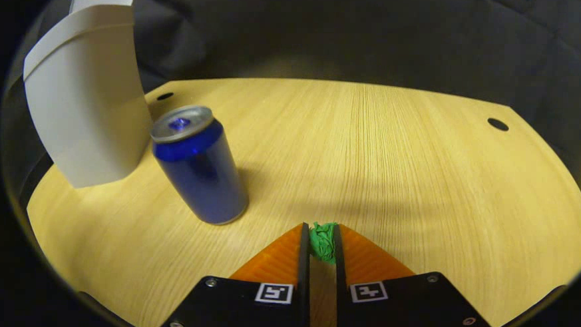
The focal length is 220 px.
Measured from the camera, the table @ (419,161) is 245 millimetres away.
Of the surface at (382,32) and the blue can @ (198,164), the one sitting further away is the surface at (382,32).
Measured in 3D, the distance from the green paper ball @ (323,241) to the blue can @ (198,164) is 104 millimetres.
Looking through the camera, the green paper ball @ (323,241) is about 135 millimetres away.
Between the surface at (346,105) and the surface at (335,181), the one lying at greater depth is the surface at (346,105).
